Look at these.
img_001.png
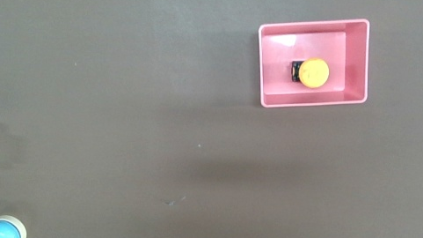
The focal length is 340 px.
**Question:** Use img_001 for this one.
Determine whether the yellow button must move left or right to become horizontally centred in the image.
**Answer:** Left

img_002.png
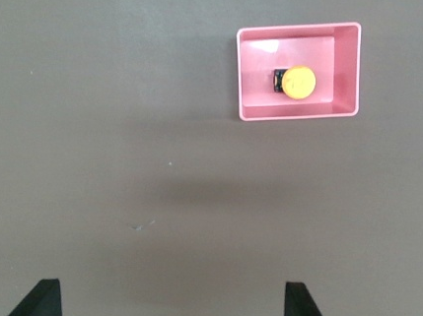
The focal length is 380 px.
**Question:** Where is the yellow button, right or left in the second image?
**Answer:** Right

